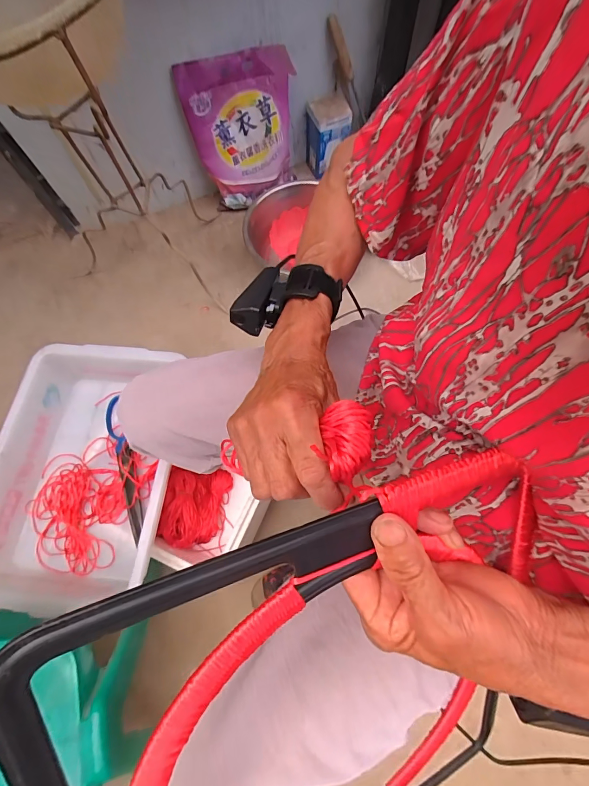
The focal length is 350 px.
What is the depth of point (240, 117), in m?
0.860
